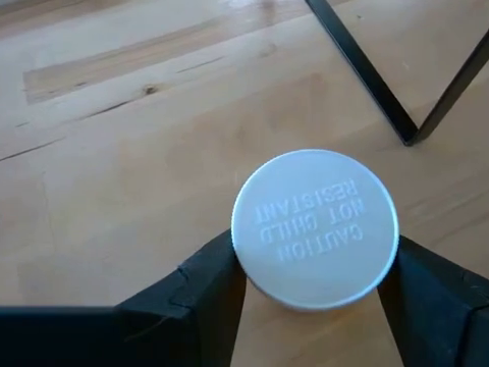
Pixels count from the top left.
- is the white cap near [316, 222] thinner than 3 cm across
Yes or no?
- no
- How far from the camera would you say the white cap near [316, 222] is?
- approximately 8.7 cm
